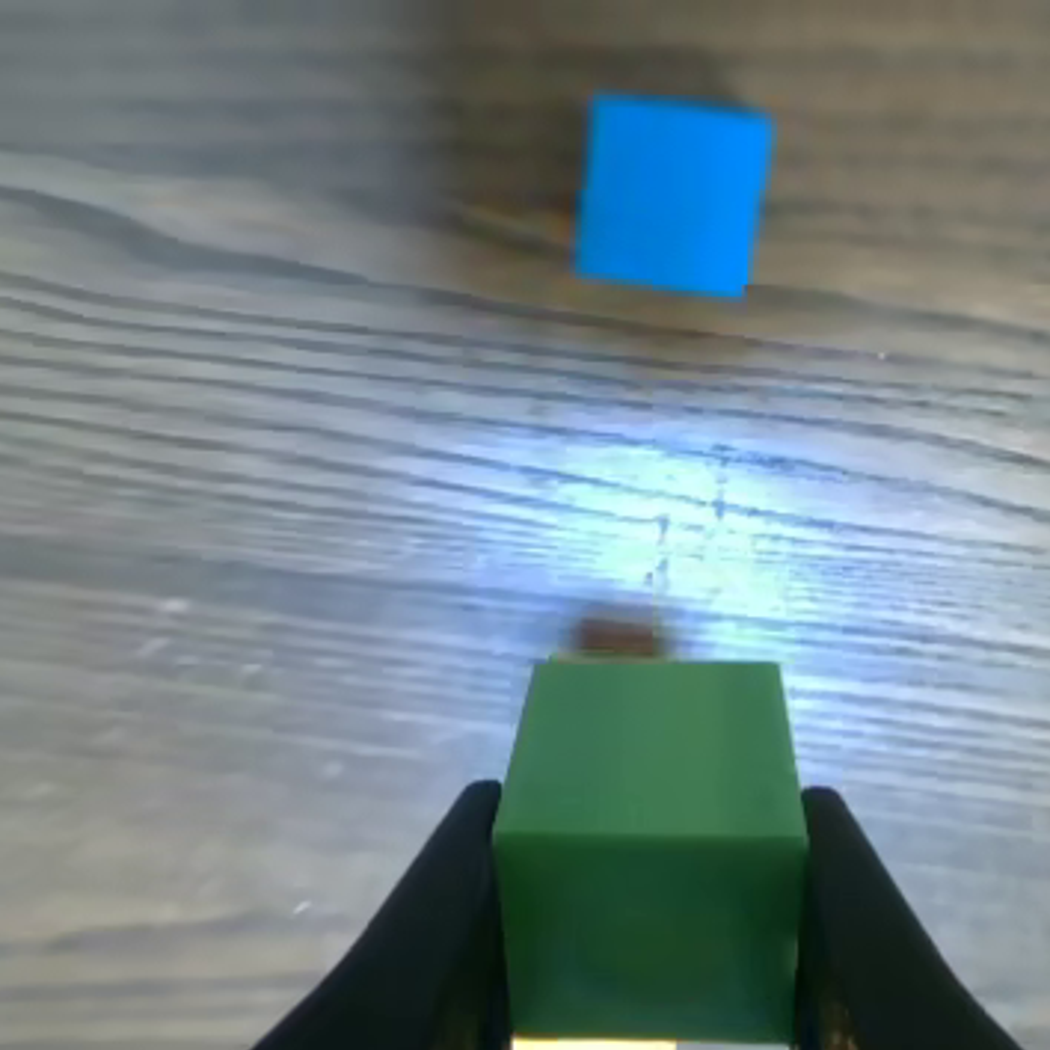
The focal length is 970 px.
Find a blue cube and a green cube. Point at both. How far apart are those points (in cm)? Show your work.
Blue cube: at (674, 194), depth ≈ 14.4 cm
Green cube: at (651, 799), depth ≈ 8.5 cm
Offset across the image ≈ 7.4 cm
Depth offset = 14.4 - 8.5 = 5.9 cm
Total distance = √(offset across the image² + depth offset²) = √(7.4² + 5.9²) = 9.5 cm
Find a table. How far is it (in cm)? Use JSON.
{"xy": [57, 594], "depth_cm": 20.0}
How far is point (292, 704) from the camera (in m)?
0.208
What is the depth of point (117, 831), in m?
0.222
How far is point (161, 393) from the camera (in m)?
0.184
